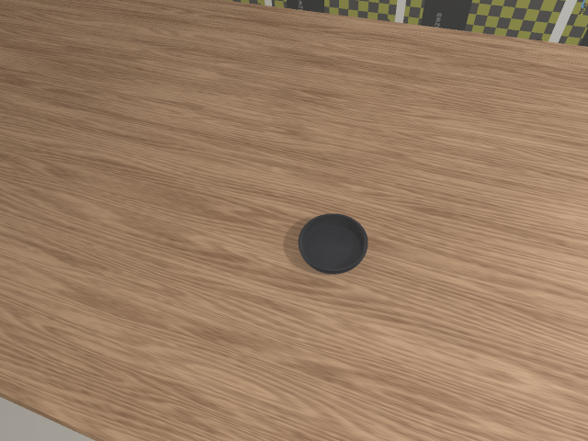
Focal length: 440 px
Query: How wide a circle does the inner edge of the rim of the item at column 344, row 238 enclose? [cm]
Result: 4.8
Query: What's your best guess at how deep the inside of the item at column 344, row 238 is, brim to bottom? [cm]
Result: 0.9
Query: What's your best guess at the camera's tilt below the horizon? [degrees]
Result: 53
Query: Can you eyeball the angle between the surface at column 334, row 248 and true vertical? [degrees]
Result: 90
